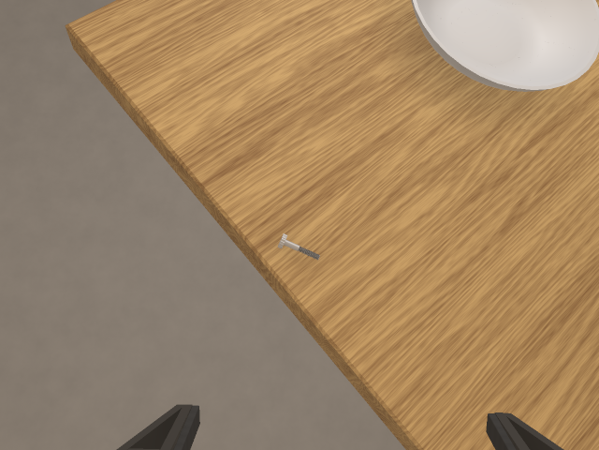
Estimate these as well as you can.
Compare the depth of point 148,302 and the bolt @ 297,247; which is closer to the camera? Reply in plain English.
The nearer to the camera, of point 148,302 and the bolt @ 297,247, is the bolt @ 297,247.
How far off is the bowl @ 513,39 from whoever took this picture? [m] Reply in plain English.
The estimated depth of the bowl @ 513,39 from the camera is 0.42 m.
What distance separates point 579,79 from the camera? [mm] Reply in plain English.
Along the camera's viewing axis, point 579,79 is 429 mm out.
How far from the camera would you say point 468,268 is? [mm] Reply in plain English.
The range from the camera to point 468,268 is 352 mm.
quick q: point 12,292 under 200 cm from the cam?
Yes
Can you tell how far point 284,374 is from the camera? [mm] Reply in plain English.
From the lens, point 284,374 is about 1162 mm away.
